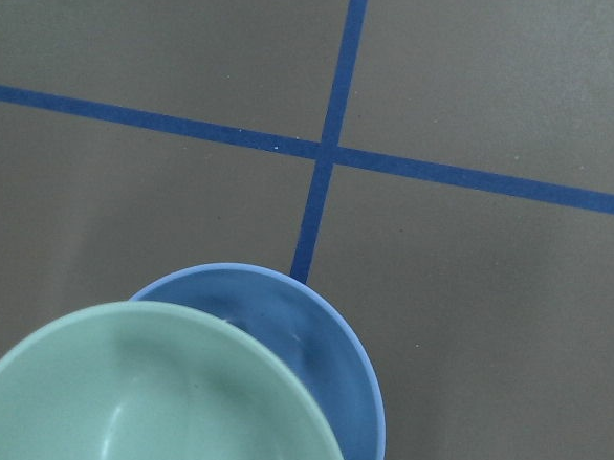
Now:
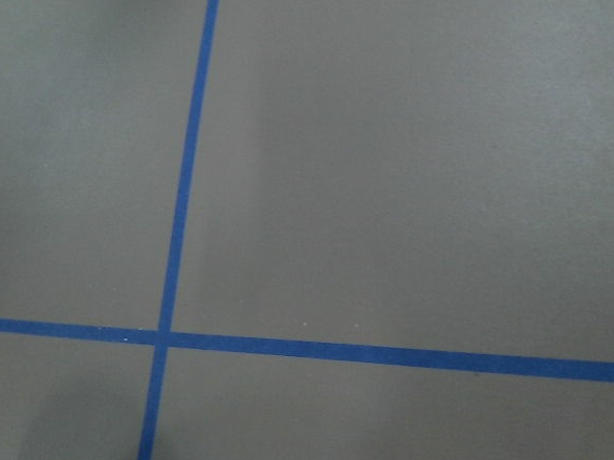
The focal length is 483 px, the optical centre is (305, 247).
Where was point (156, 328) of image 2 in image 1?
[320, 139]
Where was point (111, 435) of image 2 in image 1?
[250, 256]
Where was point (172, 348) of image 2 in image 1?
[337, 164]
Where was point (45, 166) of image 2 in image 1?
out of view
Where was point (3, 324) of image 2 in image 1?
[100, 108]
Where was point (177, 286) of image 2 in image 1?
[351, 92]
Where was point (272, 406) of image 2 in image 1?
[467, 244]
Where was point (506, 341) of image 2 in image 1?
out of view
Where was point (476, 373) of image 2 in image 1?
out of view
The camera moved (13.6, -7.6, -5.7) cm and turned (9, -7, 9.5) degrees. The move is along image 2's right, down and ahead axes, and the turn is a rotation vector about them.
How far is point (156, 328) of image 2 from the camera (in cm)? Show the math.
Match in image 1: (320, 139)
Lens distortion: small
Without the rotation = (320, 139) rotated by (-9, 7, -9.5) degrees = (367, 210)
Shift in x = 367 - 156 = 211 px
Pixels from centre = 367 - 305 = 62 px
Depth = (focal length * move right - pixels from centre * move ahead) / shift = (483 * 13.6 - 62 * (-5.7)) / 211 = (6568.8 - (-353.4)) / 211 = 6922.2 / 211 = 32.8 cm
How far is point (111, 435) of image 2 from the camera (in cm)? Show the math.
Match in image 1: (250, 256)
Lens distortion: small
Without the rotation = (250, 256) rotated by (-9, 7, -9.5) degrees = (317, 336)
Shift in x = 317 - 111 = 206 px
Pixels from centre = 317 - 305 = 12 px
Depth = (focal length * move right - pixels from centre * move ahead) / shift = (483 * 13.6 - 12 * (-5.7)) / 206 = (6568.8 - (-68.4)) / 206 = 6637.2 / 206 = 32.2 cm
